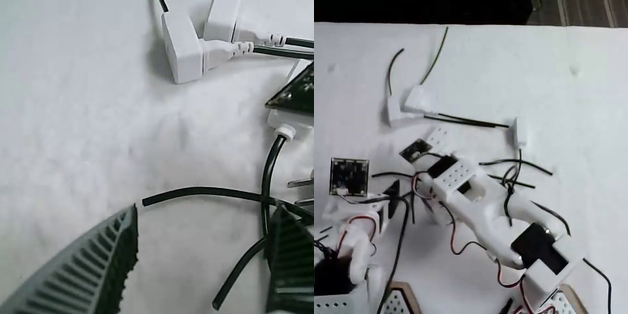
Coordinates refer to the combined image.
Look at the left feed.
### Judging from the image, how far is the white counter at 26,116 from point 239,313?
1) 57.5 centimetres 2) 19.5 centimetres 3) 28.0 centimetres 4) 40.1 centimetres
2

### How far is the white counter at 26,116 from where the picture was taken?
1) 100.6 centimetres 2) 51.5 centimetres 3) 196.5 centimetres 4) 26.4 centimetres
4

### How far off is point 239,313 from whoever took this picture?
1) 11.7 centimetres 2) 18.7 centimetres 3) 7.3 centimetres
2

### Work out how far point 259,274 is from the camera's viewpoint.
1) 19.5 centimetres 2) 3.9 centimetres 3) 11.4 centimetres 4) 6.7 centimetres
1

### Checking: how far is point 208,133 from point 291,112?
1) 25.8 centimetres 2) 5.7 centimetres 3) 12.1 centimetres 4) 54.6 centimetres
3

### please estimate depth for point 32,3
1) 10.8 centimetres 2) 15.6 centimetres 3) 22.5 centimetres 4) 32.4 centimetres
4

